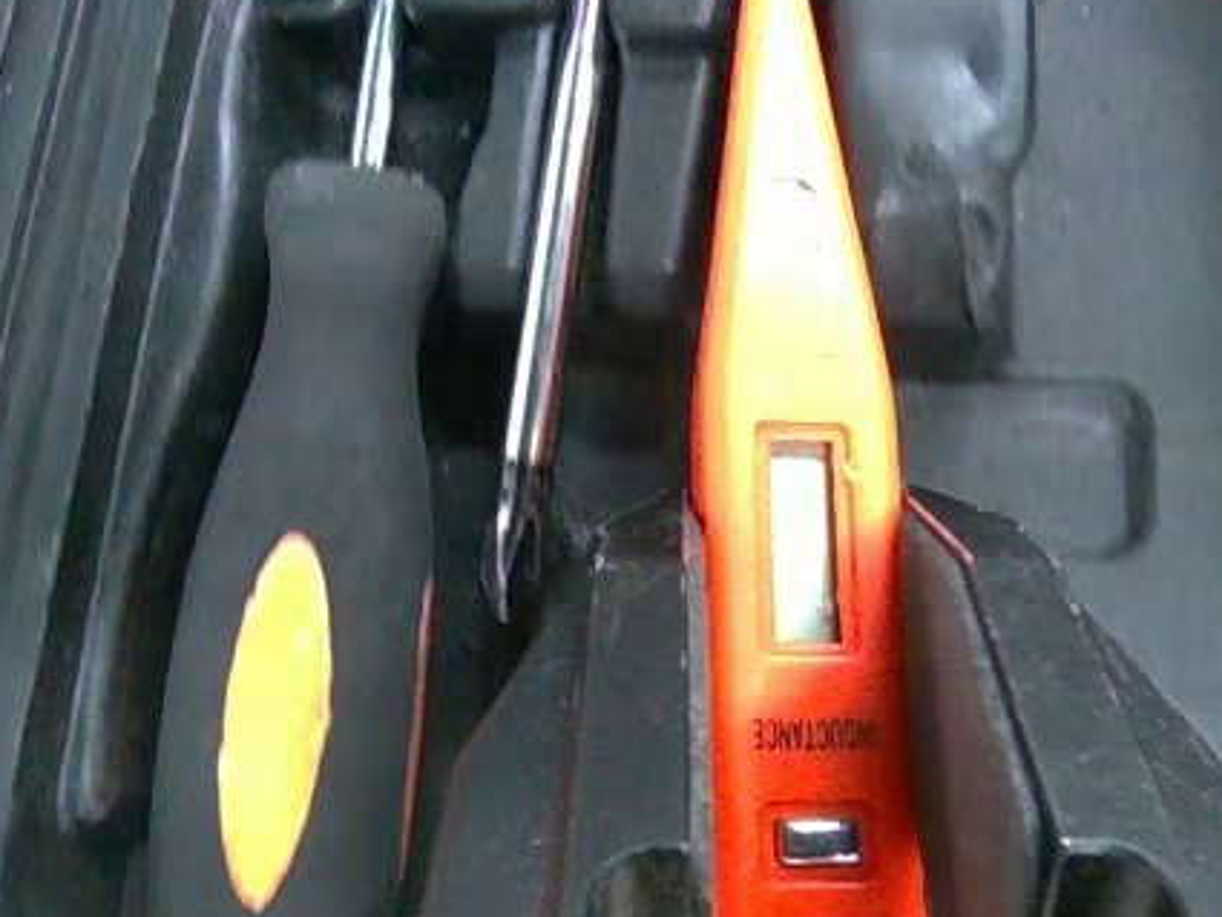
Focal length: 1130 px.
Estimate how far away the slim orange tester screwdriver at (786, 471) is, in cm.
8.9
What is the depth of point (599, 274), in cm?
10.9
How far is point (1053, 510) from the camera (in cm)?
11.9
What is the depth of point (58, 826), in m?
0.095
